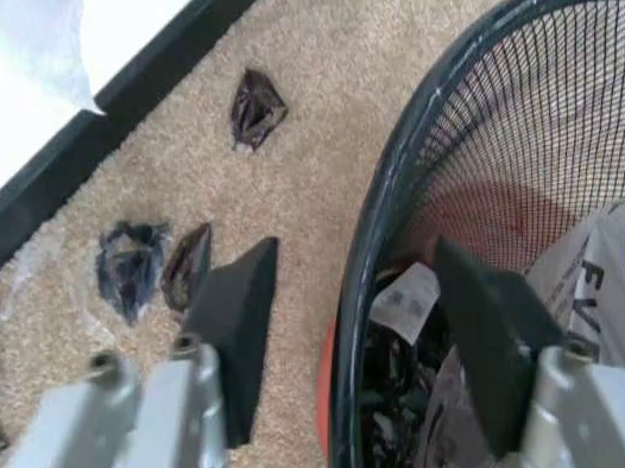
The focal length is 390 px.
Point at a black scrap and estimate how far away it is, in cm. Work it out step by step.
Pixel: (259, 109)
Endpoints: (233, 106), (282, 120)
Apparent size = sqrt((282 - 233)^2 + (120 - 106)^2) = 51 px
Real size: about 4.9 cm
Distance = focal length * real size / apparent size = 390 * 4.9 / 51 = 37.5 cm
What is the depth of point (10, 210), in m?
0.297
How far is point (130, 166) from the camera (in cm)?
35.2
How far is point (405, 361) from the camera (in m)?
0.346
